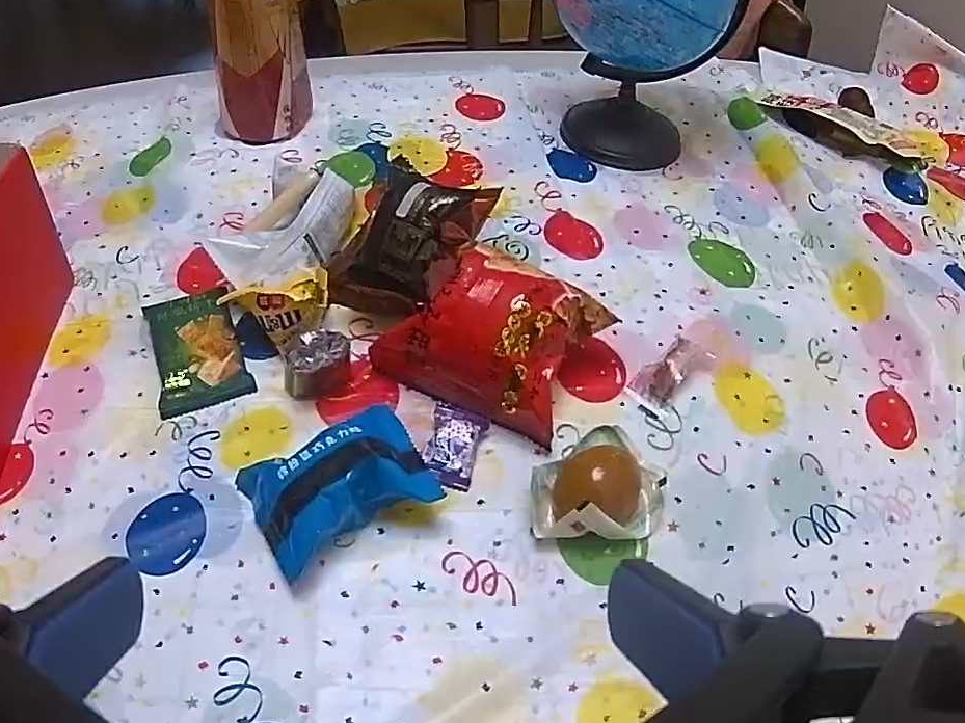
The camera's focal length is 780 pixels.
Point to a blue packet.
(340, 494)
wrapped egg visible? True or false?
True.
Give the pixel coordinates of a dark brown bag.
(412, 240)
